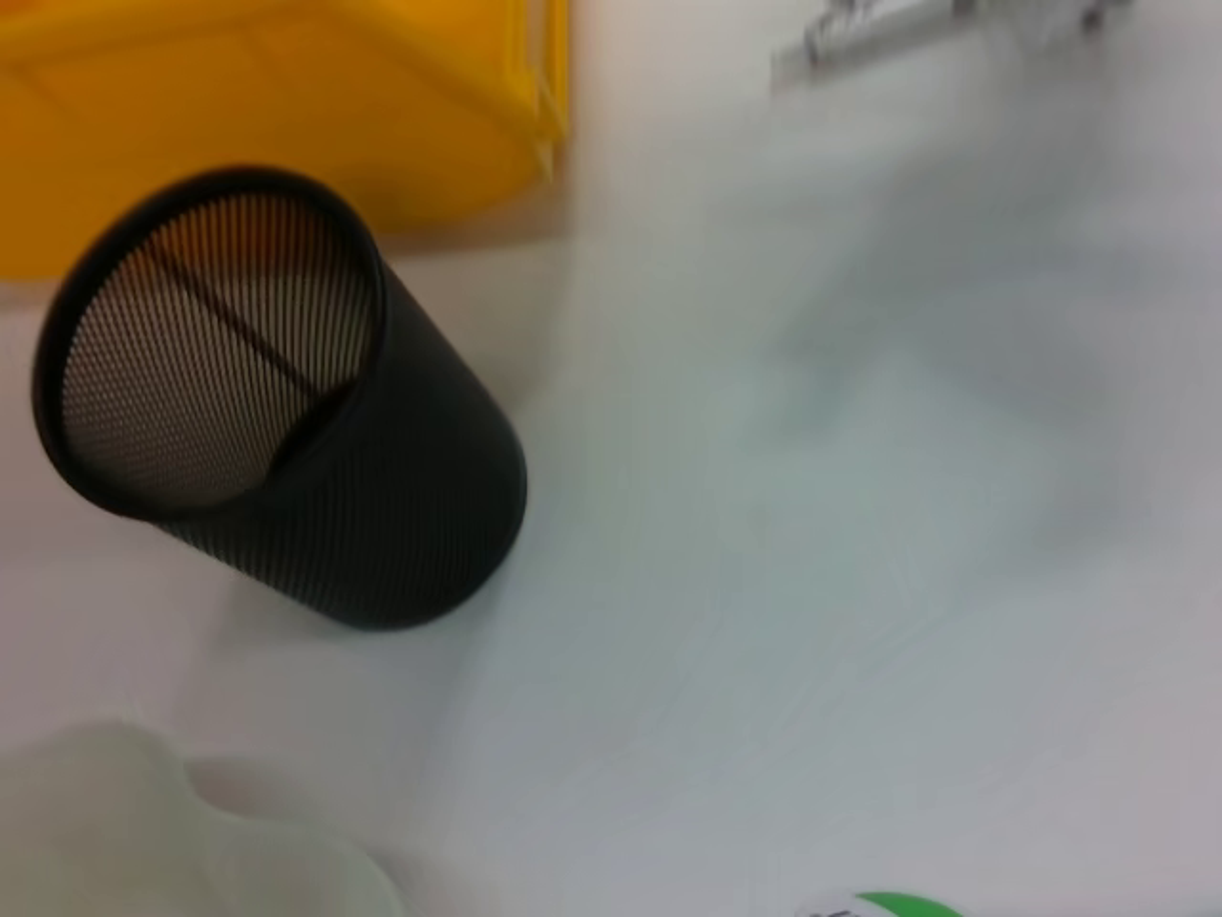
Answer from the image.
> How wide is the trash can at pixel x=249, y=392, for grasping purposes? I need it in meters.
0.074 m
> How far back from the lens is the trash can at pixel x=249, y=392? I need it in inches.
12.7 in
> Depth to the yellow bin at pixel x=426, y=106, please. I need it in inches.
12.0 in
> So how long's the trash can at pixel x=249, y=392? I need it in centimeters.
12.5 cm
